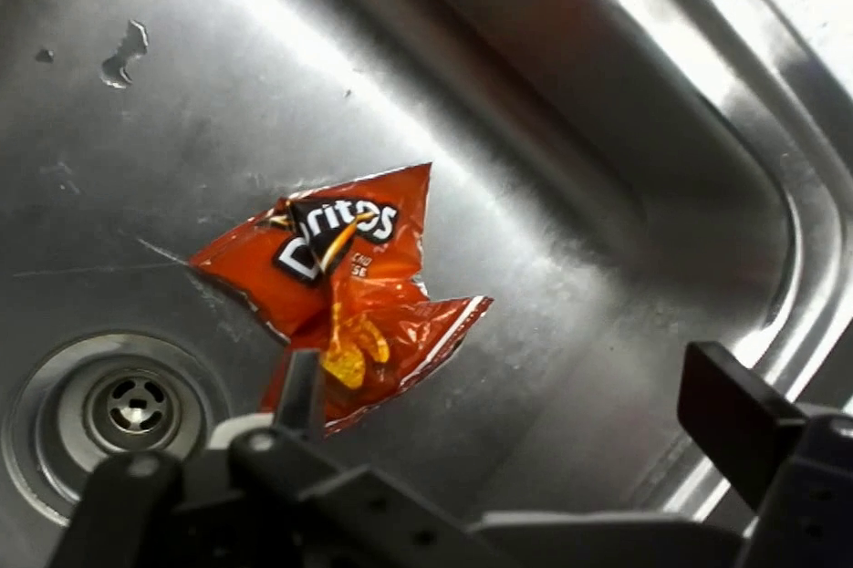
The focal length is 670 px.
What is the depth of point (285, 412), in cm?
13.0
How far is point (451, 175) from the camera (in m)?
0.37
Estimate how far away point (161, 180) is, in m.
0.34
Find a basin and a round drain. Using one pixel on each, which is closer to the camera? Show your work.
Basin: pixel (57, 123), depth ≈ 32.6 cm
Round drain: pixel (121, 394), depth ≈ 38.1 cm
Compare the depths: 32.6 < 38.1
Answer: basin
